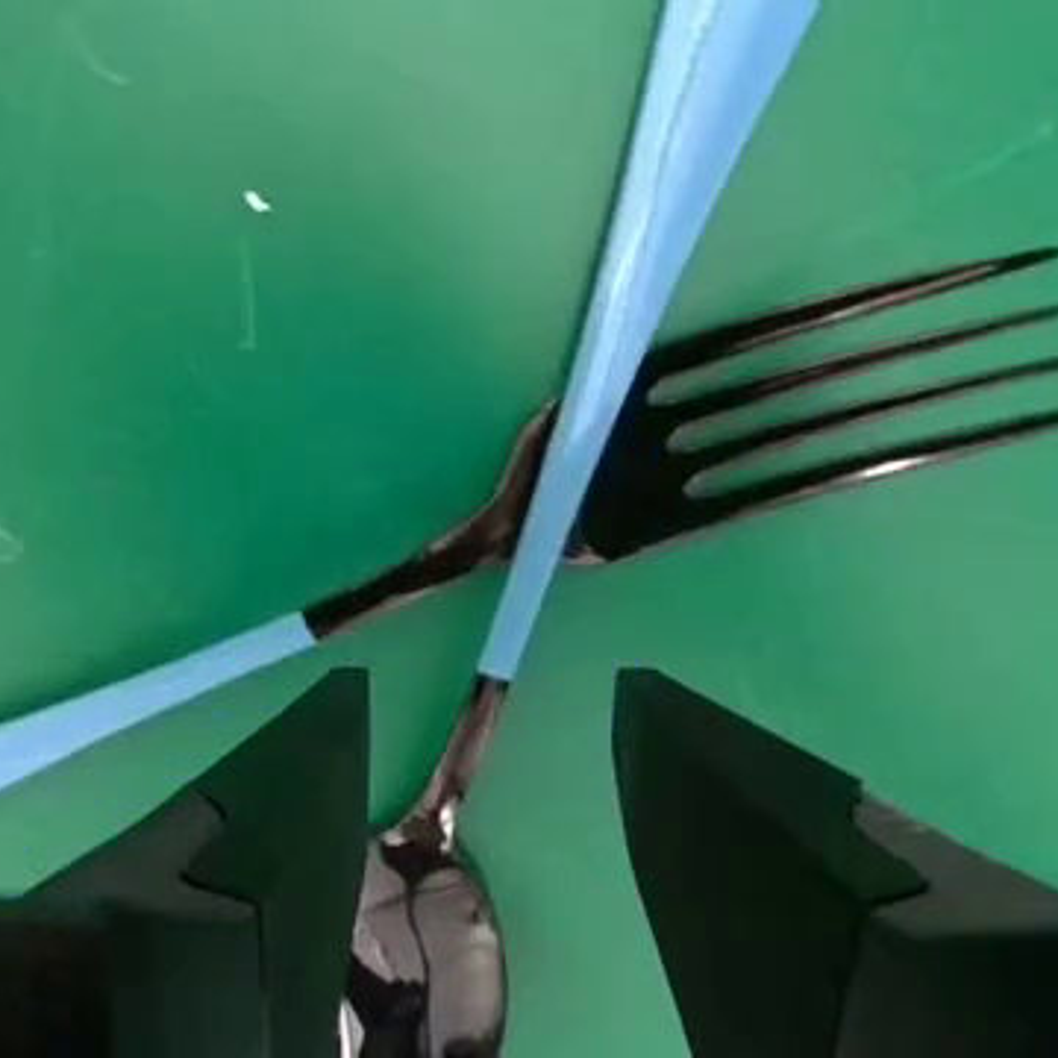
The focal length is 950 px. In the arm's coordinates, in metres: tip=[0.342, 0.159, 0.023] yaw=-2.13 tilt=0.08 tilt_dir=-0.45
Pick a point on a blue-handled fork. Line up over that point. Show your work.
Blue-handled fork: at (642, 489)
Going straight down, the gripper lands at: (483, 617)
Gap right in the picture ~ 0.022 m
Gap up in the picture ~ 0.018 m
Picture right, in the arm's axes = (cos(yaw), sin(yaw)) = (cos(-2.13), sin(-2.13)) = (-0.531, -0.848)
Picture up, in the arm's axes = (-sin(yaw), cos(yaw)) = (0.848, -0.531)
Move = gap right * picture right + gap up * picture up = 0.022 * (-0.531, -0.848) + 0.018 * (0.848, -0.531) = (0.004, -0.028) m
Target = tip + move = (0.342, 0.159) + (0.004, -0.028) = (0.346, 0.131) m
Distance to move = sqrt(0.004**2 + (-0.028)**2) = 0.028 m
Lined up before the move (within 0.02 m)? 0.028 >= 0.02, so no
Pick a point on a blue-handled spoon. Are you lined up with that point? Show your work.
Blue-handled spoon: at (639, 295)
Going straight down, the gripper lands at: (483, 617)
Gap right in the picture ~ 0.020 m
Gap up in the picture ~ 0.044 m
Picture right, in the arm's axes = (cos(yaw), sin(yaw)) = (cos(-2.13), sin(-2.13)) = (-0.531, -0.848)
Picture up, in the arm's axes = (-sin(yaw), cos(yaw)) = (0.848, -0.531)
Move = gap right * picture right + gap up * picture up = 0.020 * (-0.531, -0.848) + 0.044 * (0.848, -0.531) = (0.027, -0.040) m
Target = tip + move = (0.342, 0.159) + (0.027, -0.040) = (0.369, 0.119) m
Distance to move = sqrt(0.027**2 + (-0.040)**2) = 0.048 m
Lined up (within 0.02 m)? 0.048 >= 0.02, so no
